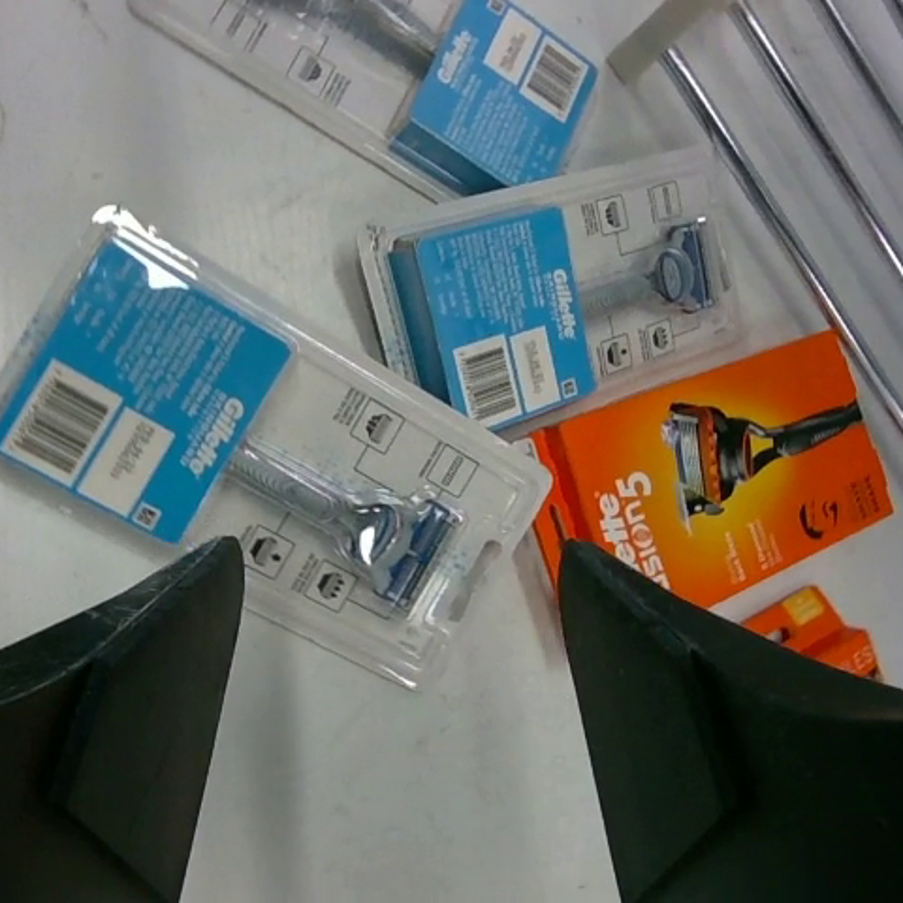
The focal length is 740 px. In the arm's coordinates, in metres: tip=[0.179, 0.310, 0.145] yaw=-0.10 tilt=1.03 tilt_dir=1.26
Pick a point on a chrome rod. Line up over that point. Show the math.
Chrome rod: pixel (678, 70)
Spot straight below the gripper: (265, 541)
Error right in the picture ≈ 0.184 m
Error up in the picture ≈ 0.223 m
Picture right, in the arm's axes = (cos(yaw), sin(yaw)) = (cos(-0.10), sin(-0.10)) = (0.995, -0.100)
Picture up, in the arm's axes = (-sin(yaw), cos(yaw)) = (0.100, 0.995)
Move = error right * picture right + error up * picture up = 0.184 * (0.995, -0.100) + 0.223 * (0.100, 0.995) = (0.205, 0.203) m
New position = tip + move = (0.179, 0.310) + (0.205, 0.203) = (0.384, 0.513) m
Length of the move = sqrt(0.205^2 + 0.203^2) = 0.289 m
Lined up before the move (within 0.02 m)? 0.289 >= 0.02, so no
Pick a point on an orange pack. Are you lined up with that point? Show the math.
Orange pack: pixel (715, 478)
Spot straight below the gripper: (265, 541)
Error right in the picture ≈ 0.197 m
Error up in the picture ≈ 0.030 m
Picture right, in the arm's axes = (cos(yaw), sin(yaw)) = (cos(-0.10), sin(-0.10)) = (0.995, -0.100)
Picture up, in the arm's axes = (-sin(yaw), cos(yaw)) = (0.100, 0.995)
Move = error right * picture right + error up * picture up = 0.197 * (0.995, -0.100) + 0.030 * (0.100, 0.995) = (0.199, 0.010) m
New position = tip + move = (0.179, 0.310) + (0.199, 0.010) = (0.378, 0.320) m
Length of the move = sqrt(0.199^2 + 0.010^2) = 0.199 m
Lined up (within 0.02 m)? 0.199 >= 0.02, so no
